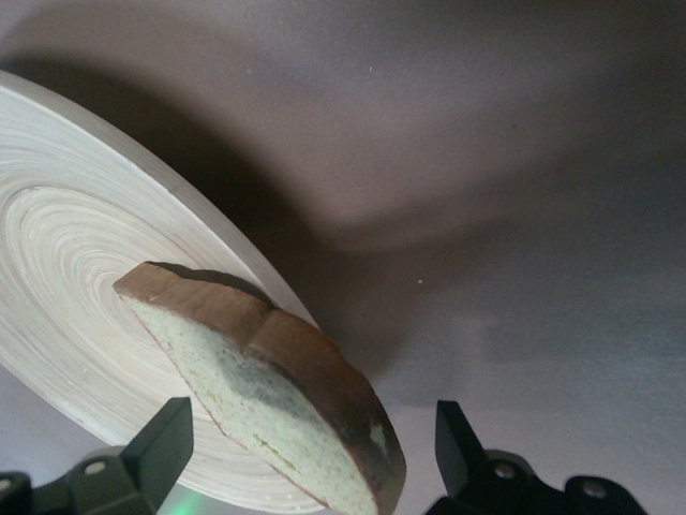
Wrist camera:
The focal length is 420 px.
| the bread lateral displacement relative to the gripper (millimeters; positive means right) | -12 |
| in-hand camera vertical offset from the gripper's centerline to the bread (millimeters; count up as positive) | 23 |
